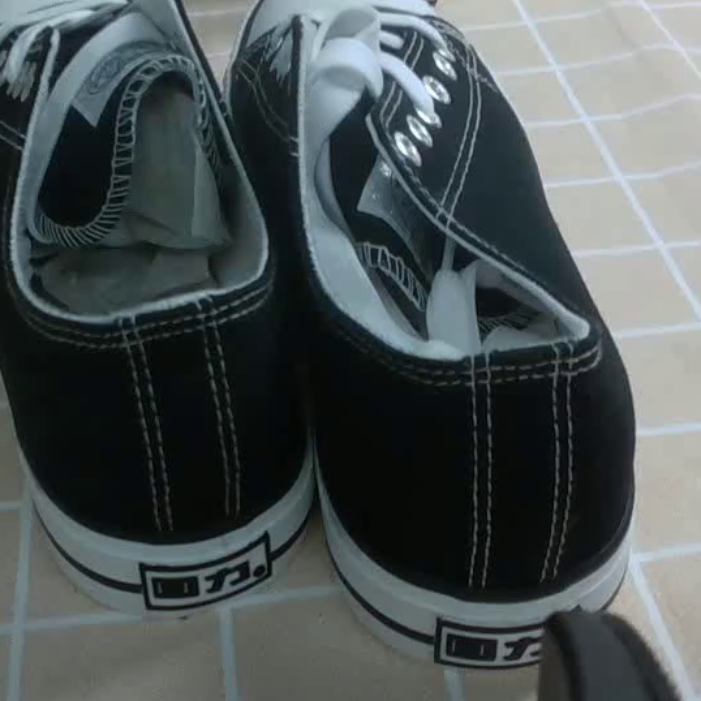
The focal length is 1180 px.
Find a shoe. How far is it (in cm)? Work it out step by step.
Pixel: (471, 387)
Edges: (305, 340), (580, 278)
Apparent size = sqrt((580 - 305)**2 + (340 - 278)**2) = 282 px
True size ~ 5.5 cm
Depth = focal length * true size / apparent size = 1180 * 5.5 / 282 = 23.0 cm
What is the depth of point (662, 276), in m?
0.359
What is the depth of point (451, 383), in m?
0.210
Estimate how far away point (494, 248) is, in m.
0.230
